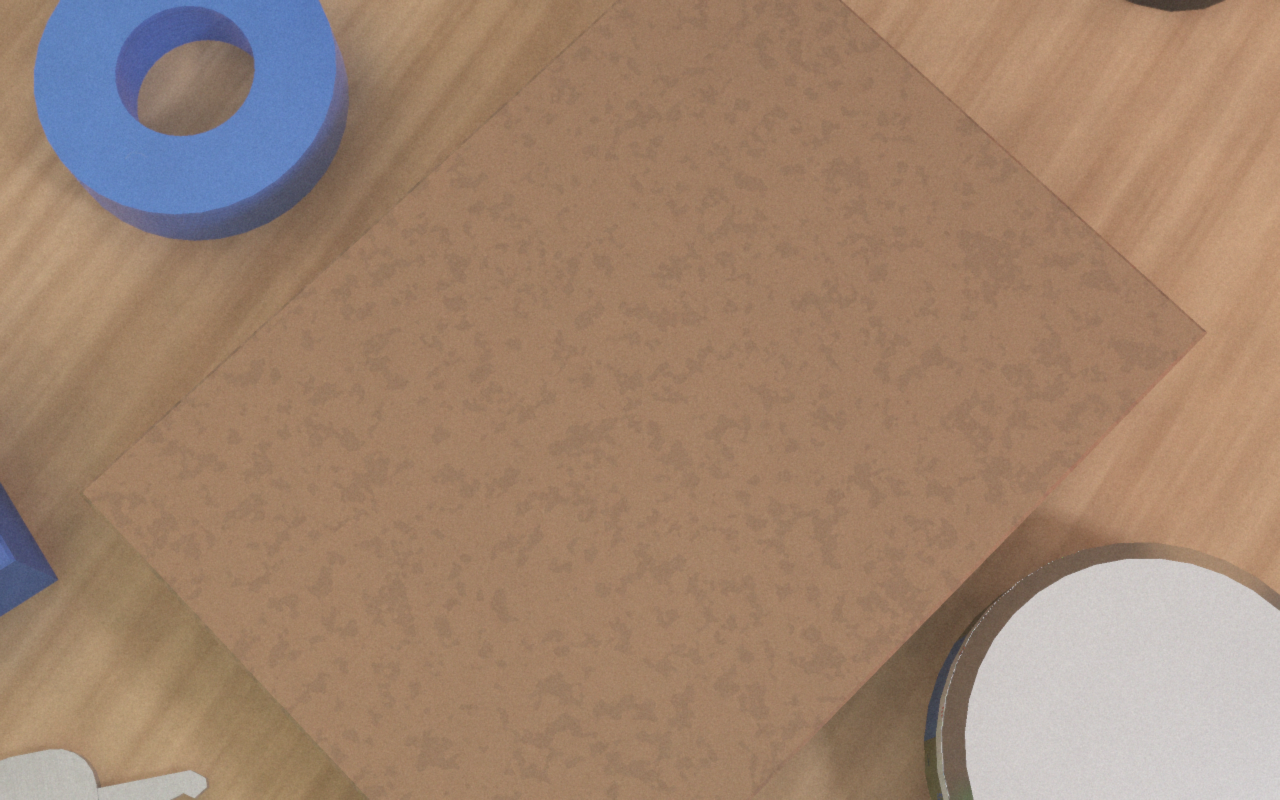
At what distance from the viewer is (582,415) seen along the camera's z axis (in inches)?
15.13

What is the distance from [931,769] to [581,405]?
0.352 ft

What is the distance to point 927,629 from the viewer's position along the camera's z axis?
421 mm

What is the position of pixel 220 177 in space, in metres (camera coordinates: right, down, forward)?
(-0.095, -0.050, 0.427)

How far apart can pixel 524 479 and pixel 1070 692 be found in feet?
0.389

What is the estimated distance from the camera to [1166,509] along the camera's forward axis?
1.401 ft

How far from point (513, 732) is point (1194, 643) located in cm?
13.9

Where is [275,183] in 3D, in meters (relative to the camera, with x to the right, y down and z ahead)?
(-0.082, -0.049, 0.427)

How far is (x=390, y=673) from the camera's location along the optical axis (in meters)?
0.373

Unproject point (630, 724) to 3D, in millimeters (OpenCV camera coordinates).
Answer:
(-2, 63, 370)

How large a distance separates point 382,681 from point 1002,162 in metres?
0.166

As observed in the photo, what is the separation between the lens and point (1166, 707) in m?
0.382

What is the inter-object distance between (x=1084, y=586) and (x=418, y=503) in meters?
0.137

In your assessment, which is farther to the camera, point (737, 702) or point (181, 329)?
point (181, 329)

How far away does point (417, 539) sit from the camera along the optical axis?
379mm

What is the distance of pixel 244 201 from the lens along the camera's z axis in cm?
42.7

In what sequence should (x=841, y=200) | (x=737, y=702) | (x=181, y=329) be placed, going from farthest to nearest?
1. (x=181, y=329)
2. (x=841, y=200)
3. (x=737, y=702)

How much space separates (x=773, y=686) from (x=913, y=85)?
0.427 feet

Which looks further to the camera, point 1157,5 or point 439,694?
point 1157,5

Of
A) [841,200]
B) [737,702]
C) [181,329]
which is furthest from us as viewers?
[181,329]

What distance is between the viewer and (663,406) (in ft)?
1.262

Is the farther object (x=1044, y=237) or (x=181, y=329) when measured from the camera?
(x=181, y=329)

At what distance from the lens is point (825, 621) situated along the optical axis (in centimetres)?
37.4
